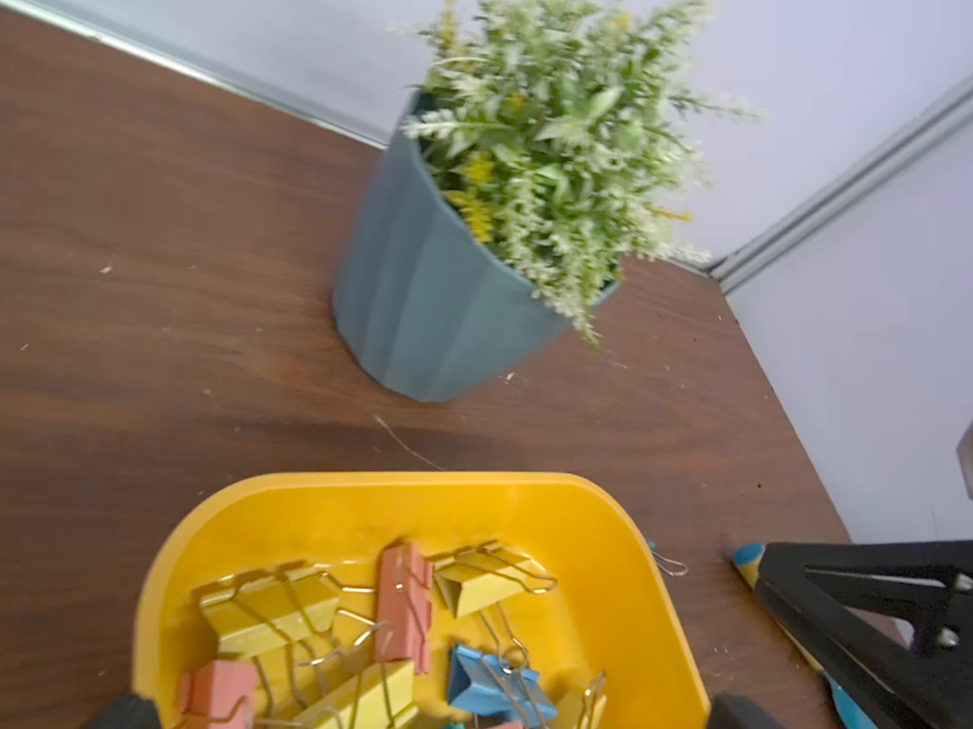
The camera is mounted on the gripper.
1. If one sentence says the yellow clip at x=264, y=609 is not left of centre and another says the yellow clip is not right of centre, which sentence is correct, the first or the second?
the second
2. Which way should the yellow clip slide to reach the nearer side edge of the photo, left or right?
left
